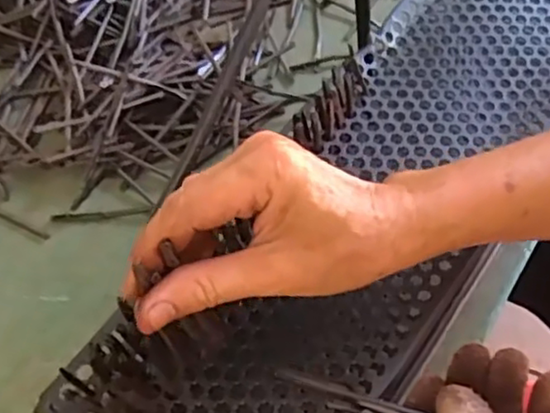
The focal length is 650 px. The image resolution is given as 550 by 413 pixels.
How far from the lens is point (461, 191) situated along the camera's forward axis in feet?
0.973

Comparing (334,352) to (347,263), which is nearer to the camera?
(347,263)

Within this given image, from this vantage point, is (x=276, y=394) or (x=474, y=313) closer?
(x=276, y=394)

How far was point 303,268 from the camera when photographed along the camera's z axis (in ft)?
0.915

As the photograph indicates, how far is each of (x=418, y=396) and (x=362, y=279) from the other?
6.6 cm

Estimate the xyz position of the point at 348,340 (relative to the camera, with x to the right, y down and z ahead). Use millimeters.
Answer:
(39, 69, 337)

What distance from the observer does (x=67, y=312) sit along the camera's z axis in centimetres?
46.6

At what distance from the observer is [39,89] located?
0.572 metres

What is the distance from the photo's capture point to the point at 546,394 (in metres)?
0.286

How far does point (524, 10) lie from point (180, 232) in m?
0.319

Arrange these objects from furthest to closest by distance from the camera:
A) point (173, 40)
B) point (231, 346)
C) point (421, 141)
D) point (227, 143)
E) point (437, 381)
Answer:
point (173, 40), point (227, 143), point (421, 141), point (231, 346), point (437, 381)

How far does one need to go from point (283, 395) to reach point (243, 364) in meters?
0.027

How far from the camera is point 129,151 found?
1.713 feet

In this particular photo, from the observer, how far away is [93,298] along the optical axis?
0.466 metres

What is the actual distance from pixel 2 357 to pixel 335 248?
0.912ft

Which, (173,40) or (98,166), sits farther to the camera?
(173,40)

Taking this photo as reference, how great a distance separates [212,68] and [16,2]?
0.207 meters

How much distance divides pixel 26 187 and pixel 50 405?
0.731ft

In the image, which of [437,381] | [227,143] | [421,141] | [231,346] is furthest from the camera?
[227,143]

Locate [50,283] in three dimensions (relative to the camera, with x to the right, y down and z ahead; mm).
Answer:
(-150, 53, 481)

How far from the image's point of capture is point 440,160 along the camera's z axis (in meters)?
0.390

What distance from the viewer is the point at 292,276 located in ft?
0.917

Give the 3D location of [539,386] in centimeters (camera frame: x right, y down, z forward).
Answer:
(12.3, 8.4, 28.9)
